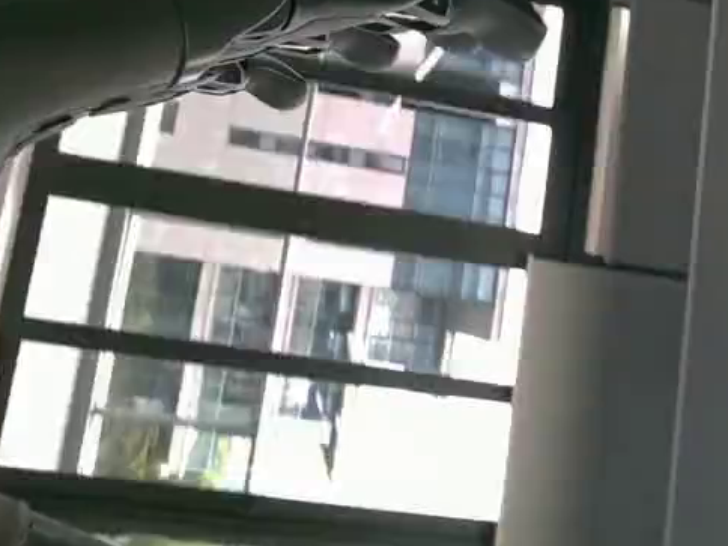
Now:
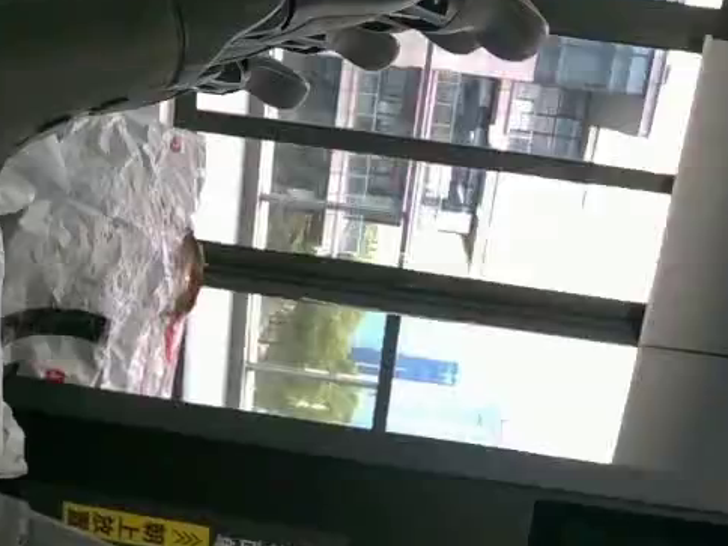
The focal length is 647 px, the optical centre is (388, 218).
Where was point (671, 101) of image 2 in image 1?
[512, 311]
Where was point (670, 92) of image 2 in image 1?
[511, 302]
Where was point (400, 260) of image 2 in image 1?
[248, 480]
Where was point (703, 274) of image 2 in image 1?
[550, 484]
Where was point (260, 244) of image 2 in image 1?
[89, 468]
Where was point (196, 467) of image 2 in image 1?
out of view
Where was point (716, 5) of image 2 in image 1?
[535, 230]
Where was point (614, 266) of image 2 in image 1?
[464, 482]
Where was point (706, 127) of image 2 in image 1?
[537, 337]
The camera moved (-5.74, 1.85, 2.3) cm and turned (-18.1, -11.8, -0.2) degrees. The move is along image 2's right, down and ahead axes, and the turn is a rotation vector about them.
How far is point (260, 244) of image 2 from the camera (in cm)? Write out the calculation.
Same point in image 1: (89, 468)
Lens distortion: small
Corrected for the turn = (89, 468) rotated by (18.1, 11.8, 0.2) degrees = (252, 242)
Parallax in x = 252 − 260 = -8 px, too small to triangulate
Estimated depth ≈ 237.0 cm
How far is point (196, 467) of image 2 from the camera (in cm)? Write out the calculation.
Same point in image 1: out of view, so can't triangulate
Estimated depth ≈ 34.8 cm
